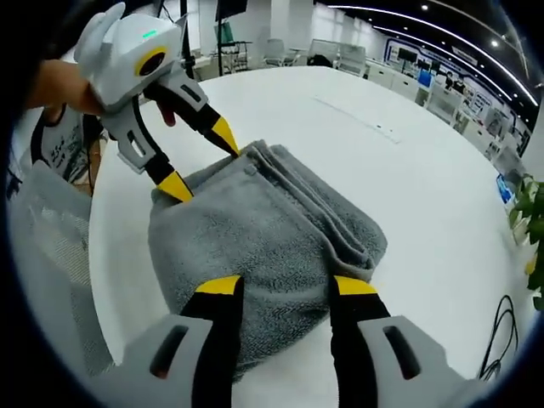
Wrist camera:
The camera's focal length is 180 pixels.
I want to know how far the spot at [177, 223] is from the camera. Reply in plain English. Depth: 148 mm.
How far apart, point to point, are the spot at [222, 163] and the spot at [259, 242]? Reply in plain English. 116 mm or so.
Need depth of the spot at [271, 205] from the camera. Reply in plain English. It's roughly 164 mm from the lens.
